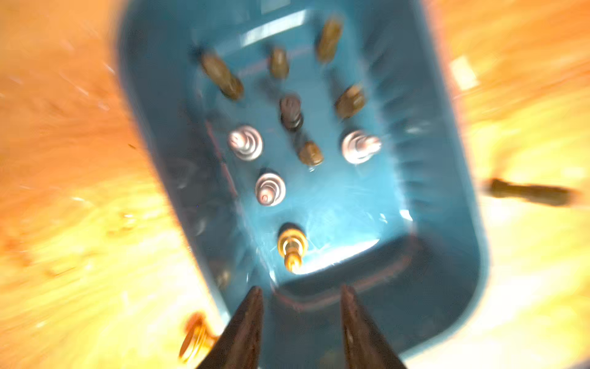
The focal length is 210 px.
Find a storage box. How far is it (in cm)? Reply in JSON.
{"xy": [424, 179], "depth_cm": 15.7}
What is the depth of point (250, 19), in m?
0.159
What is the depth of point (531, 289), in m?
0.208
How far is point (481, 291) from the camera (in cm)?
12.9
